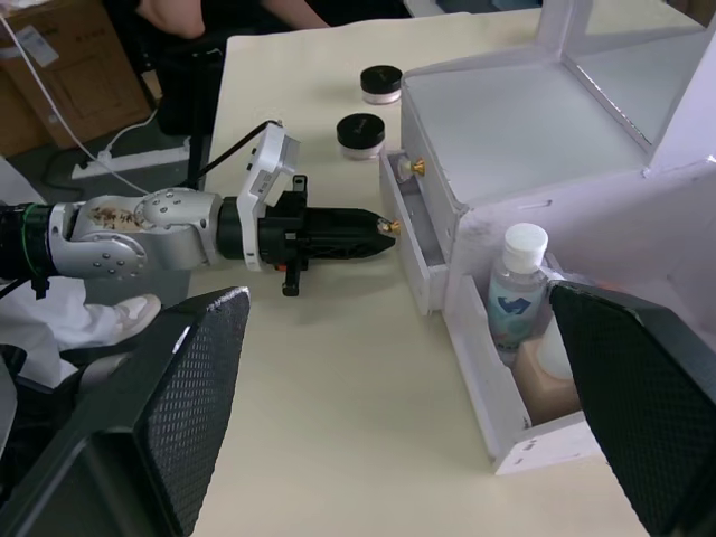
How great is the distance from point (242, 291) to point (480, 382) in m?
0.222

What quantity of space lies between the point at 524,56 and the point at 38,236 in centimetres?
39.4

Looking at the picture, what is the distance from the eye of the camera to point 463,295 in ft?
0.951

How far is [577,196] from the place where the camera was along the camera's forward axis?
0.830 ft

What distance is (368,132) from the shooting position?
46.5cm

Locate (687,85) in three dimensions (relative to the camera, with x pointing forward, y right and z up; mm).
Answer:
(207, 158, 85)

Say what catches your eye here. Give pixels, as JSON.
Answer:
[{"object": "person", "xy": [225, 15]}]

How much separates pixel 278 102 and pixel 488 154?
358 millimetres

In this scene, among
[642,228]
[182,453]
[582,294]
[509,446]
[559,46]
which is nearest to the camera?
[182,453]

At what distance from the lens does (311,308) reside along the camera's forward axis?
35.3 cm

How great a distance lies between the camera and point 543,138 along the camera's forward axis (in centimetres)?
28.6

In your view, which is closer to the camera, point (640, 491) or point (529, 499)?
point (640, 491)

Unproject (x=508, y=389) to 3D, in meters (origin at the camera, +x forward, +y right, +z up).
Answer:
(0.237, 0.082, -0.069)

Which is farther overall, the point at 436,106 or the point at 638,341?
the point at 436,106

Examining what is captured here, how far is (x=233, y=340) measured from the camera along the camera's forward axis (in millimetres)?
90

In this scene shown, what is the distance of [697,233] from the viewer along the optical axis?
0.975 ft

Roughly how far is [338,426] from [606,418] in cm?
23.4

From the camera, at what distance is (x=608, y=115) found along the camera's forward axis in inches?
11.62
